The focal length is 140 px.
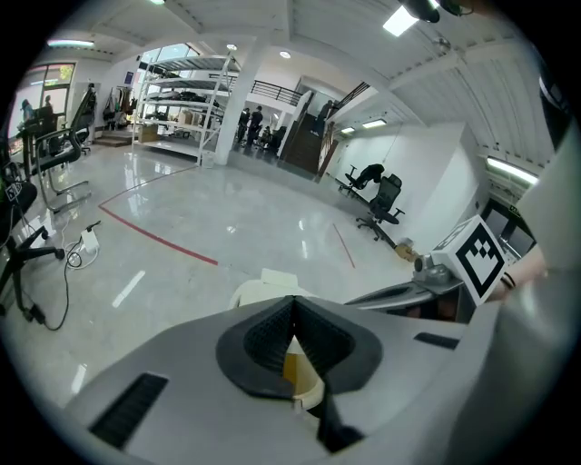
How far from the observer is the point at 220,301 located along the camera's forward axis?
1.879 feet

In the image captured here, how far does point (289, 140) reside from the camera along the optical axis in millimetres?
3625

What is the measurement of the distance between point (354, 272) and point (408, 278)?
3.891 feet

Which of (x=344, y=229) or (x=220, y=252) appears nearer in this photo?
(x=220, y=252)

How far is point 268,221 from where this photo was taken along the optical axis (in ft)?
4.363

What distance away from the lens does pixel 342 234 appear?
70.61 inches

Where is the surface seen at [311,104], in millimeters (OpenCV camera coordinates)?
(1015, -6008, 5047)

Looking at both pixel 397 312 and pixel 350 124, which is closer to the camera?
pixel 397 312

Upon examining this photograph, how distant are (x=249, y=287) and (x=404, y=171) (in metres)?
3.640

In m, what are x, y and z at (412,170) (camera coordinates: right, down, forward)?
(2.549, -1.290, 2.149)

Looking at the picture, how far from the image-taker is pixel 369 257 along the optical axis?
155.9cm

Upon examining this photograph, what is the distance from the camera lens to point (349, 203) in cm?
284.7

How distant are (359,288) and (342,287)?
0.199m

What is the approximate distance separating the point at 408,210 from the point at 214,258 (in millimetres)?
3103

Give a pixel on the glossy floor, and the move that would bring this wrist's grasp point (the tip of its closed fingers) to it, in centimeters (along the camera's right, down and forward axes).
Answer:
(228, 226), offset (-50.1, -9.7, 92.6)

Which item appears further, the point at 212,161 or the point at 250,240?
the point at 212,161

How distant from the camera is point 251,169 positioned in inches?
99.09

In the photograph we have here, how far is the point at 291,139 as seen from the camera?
3631 mm
